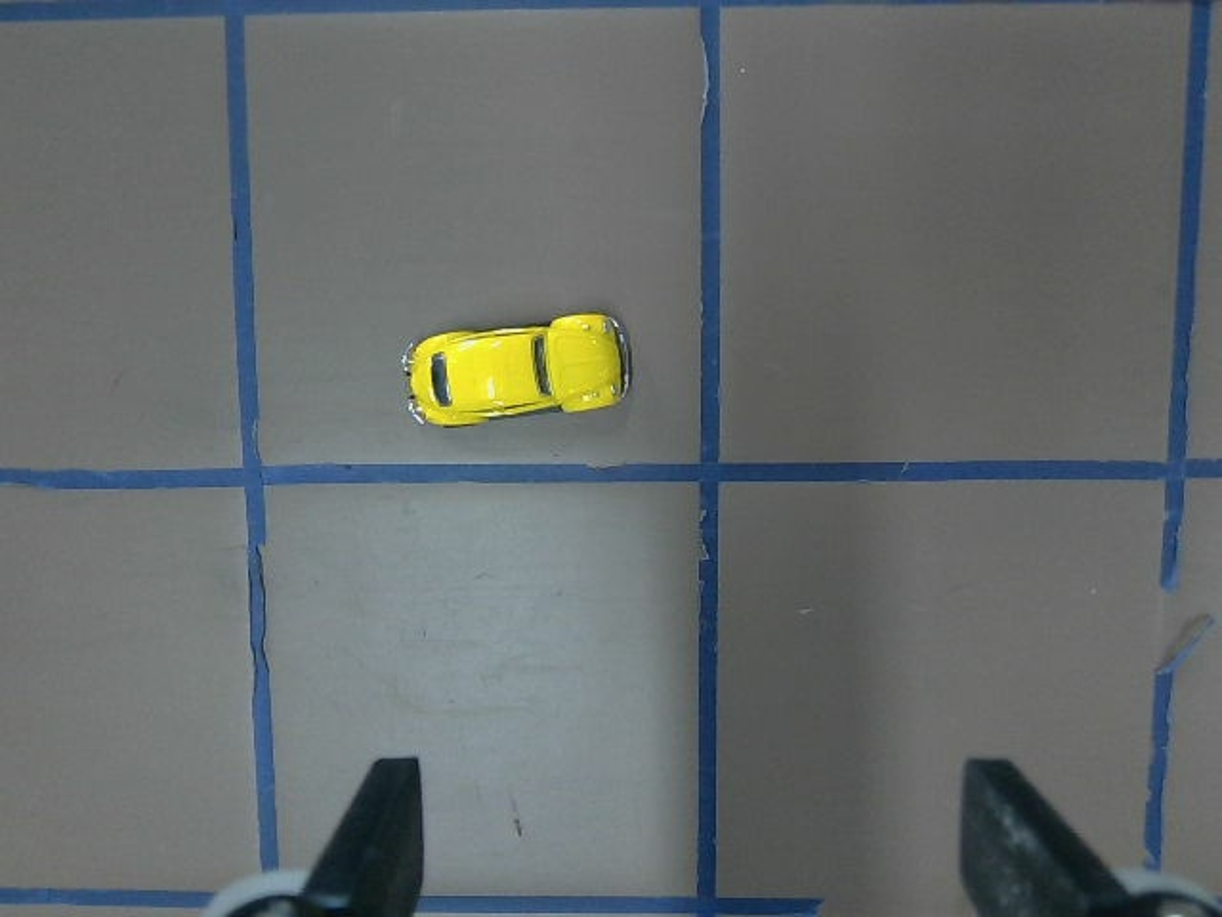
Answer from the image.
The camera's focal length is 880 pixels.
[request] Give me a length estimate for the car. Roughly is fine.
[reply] 4 inches
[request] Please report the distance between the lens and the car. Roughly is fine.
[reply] 17 inches
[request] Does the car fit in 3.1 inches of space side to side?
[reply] yes
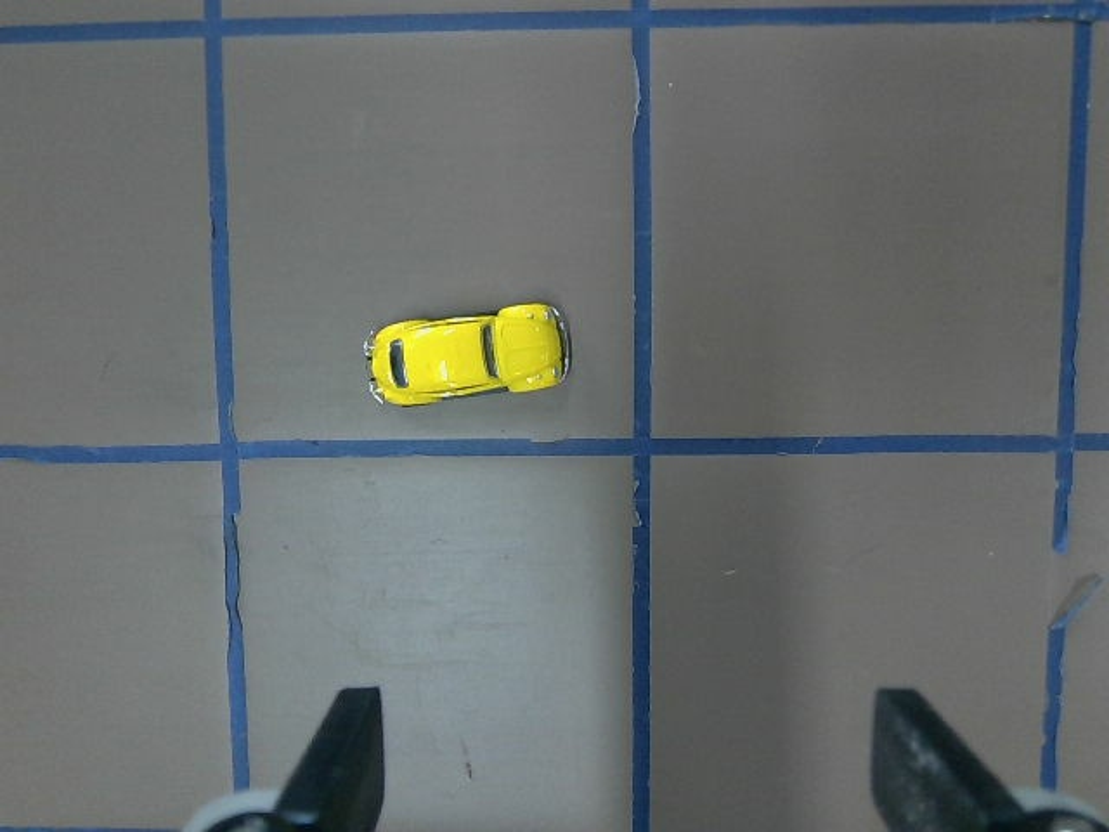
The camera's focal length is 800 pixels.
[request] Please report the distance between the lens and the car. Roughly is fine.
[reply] 17 inches
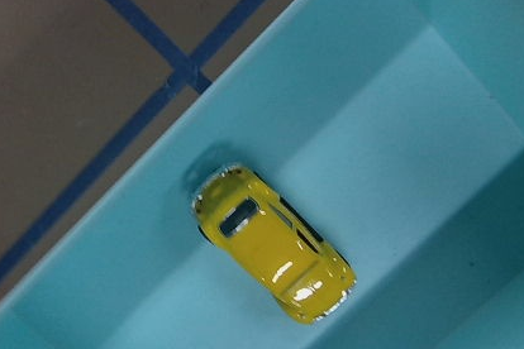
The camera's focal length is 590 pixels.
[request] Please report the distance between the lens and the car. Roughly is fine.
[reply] 13 inches
